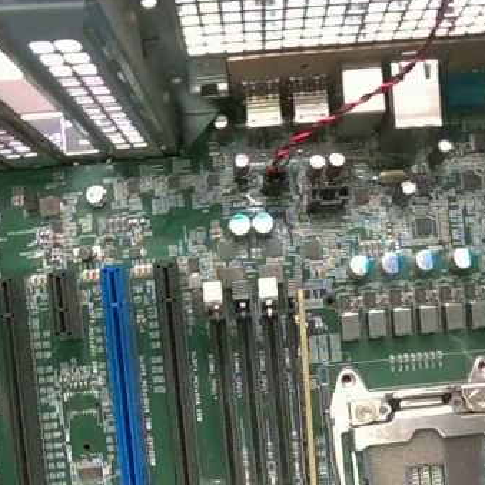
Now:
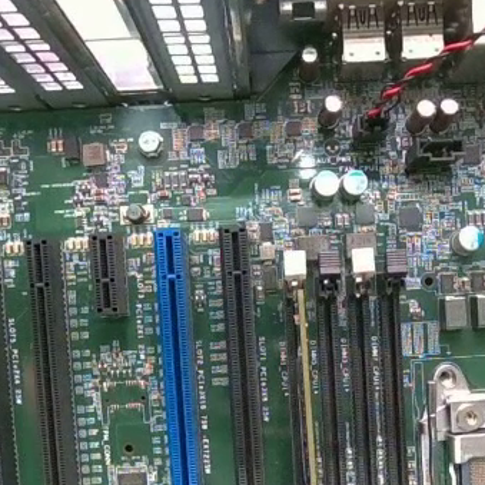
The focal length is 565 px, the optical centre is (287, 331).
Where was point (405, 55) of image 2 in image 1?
[297, 120]
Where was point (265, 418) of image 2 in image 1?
[198, 418]
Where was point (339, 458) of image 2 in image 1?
[260, 449]
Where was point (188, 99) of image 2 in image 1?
[126, 158]
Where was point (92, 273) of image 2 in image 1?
[50, 304]
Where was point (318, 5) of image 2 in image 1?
[221, 86]
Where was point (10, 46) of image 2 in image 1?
out of view
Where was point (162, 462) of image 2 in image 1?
[115, 458]
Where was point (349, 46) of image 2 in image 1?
[251, 115]
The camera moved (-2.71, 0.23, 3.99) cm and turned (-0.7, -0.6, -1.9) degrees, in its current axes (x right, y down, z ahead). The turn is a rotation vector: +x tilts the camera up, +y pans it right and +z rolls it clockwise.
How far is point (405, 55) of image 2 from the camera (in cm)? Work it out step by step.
Same point in image 1: (297, 120)
Lens distortion: small
Without the rotation = (297, 120) rotated by (0.7, 0.6, 1.9) degrees = (310, 113)
Parallax in x = 310 - 405 = -95 px
Pixels from centre = 310 - 287 = 23 px
Depth = (focal length × move right - pixels from centre × move ahead) / parallax = (565 × (-2.71) - 23 × 3.99) / (-95) = (-1531.15 - 91.77) / (-95) = -1622.92 / (-95) = 17.1 cm
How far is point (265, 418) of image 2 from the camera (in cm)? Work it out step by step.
Same point in image 1: (198, 418)
Lens distortion: small
Without the rotation = (198, 418) rotated by (0.7, 0.6, 1.9) degrees = (201, 408)
Parallax in x = 201 - 265 = -64 px
Pixels from centre = 201 - 287 = -86 px
Depth = (focal length × move right - pixels from centre × move ahead) / parallax = (565 × (-2.71) - (-86) × 3.99) / (-64) = (-1531.15 - (-343.14)) / (-64) = -1188.01 / (-64) = 18.6 cm
